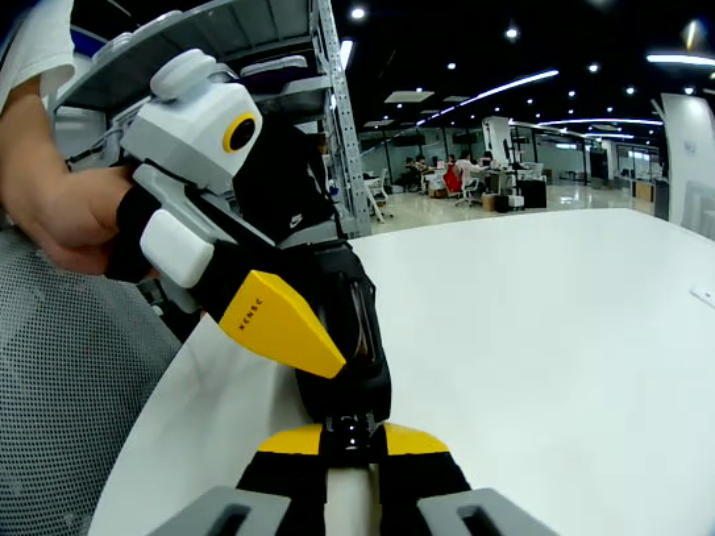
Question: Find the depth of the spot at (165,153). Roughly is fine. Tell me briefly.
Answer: I'd say 11 cm.

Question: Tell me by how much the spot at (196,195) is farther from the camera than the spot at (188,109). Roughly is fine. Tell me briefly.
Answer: Estimated 3 cm.

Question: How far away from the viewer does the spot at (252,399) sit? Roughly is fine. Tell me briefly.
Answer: I'd say 16 cm.

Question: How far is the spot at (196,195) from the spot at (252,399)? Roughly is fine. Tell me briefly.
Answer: About 13 cm, straight-line.

